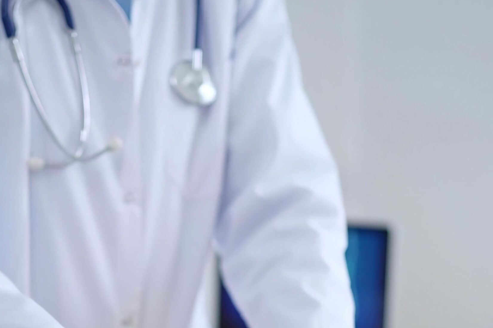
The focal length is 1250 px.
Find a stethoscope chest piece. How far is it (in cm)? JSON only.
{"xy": [193, 81], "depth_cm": 136.0}
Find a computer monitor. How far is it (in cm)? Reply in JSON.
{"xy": [362, 288], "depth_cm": 231.8}
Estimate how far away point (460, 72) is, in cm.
252.3
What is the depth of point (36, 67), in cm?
128.8
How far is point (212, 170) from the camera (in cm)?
139.5
